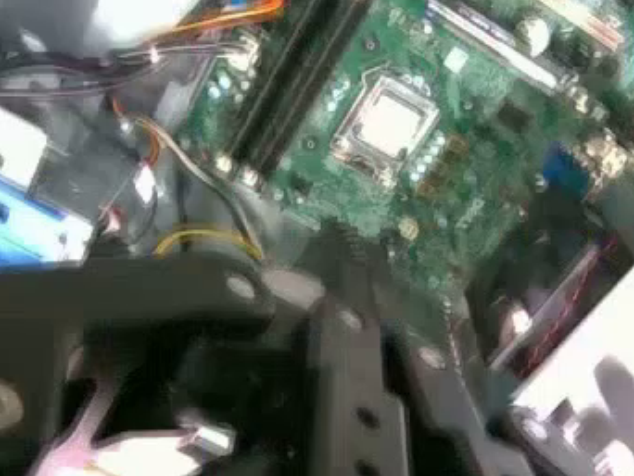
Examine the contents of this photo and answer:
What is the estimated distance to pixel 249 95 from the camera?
0.248 m

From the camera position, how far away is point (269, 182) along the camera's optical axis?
0.853 feet

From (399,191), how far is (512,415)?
5.85 inches

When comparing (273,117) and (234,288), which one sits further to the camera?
(273,117)

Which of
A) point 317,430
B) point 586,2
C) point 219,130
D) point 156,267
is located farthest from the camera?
point 219,130

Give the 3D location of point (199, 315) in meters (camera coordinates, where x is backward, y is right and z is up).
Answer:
(-0.102, -0.016, -0.011)

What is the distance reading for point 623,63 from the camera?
240 millimetres

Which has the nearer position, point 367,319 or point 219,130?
point 367,319

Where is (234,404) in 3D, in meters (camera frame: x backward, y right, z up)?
(-0.110, -0.013, -0.025)

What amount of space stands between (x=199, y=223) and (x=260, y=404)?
0.163 m

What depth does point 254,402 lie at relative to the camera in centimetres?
11.0

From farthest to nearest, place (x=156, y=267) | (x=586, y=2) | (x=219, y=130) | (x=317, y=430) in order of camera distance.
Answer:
(x=219, y=130) → (x=586, y=2) → (x=156, y=267) → (x=317, y=430)

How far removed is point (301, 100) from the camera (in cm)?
24.6

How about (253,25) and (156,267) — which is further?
(253,25)

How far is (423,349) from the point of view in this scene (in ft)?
0.407

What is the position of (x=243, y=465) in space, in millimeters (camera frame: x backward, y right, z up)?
(-83, -8, -26)

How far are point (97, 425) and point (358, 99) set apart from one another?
0.168 meters

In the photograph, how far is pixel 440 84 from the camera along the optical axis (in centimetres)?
24.3

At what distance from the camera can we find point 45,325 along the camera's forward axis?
84 millimetres

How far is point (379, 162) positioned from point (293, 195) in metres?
0.032

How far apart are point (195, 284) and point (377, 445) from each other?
0.038 meters

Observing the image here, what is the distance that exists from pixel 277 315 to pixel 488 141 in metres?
0.154

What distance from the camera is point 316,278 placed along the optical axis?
0.463 feet
